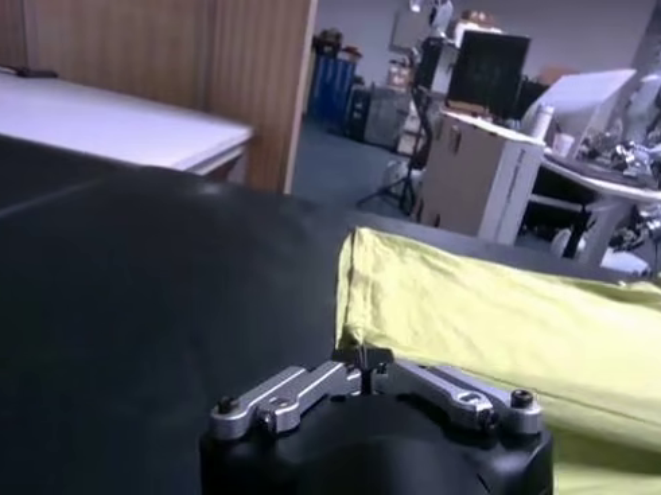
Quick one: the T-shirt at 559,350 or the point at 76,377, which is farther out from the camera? T-shirt at 559,350
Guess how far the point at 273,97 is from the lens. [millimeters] 1085
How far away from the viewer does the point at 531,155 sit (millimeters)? 1143
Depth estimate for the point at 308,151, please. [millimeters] 5010
